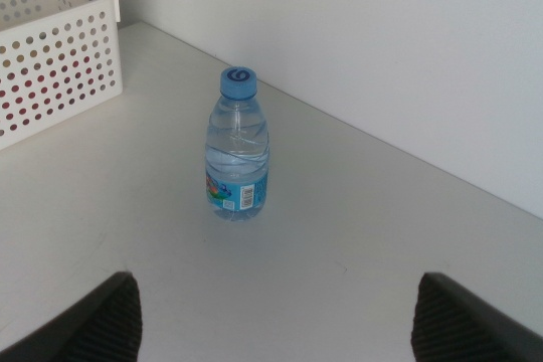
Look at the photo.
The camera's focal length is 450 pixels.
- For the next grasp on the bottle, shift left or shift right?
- Left
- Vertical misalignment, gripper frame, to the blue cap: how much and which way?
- Up 0.022 meters
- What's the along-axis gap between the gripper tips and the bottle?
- 0.307 meters
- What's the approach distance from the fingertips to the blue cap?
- 0.310 meters
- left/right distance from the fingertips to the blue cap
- Left 0.023 meters
